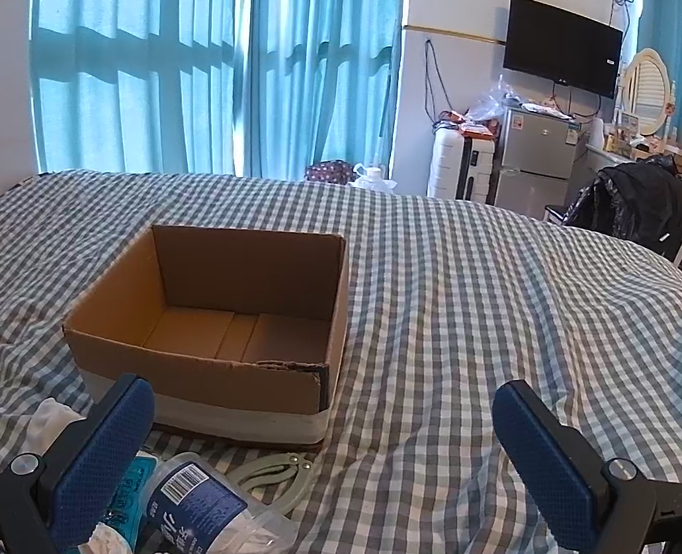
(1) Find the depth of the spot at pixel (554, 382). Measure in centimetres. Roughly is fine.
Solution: 36 cm.
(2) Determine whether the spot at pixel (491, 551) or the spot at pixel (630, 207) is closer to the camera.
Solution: The spot at pixel (491, 551).
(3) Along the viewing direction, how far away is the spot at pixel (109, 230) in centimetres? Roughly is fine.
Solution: 60 cm.
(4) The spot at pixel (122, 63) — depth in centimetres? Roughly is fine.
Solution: 110 cm.
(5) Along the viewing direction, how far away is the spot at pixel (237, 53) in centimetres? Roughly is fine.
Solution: 204 cm.
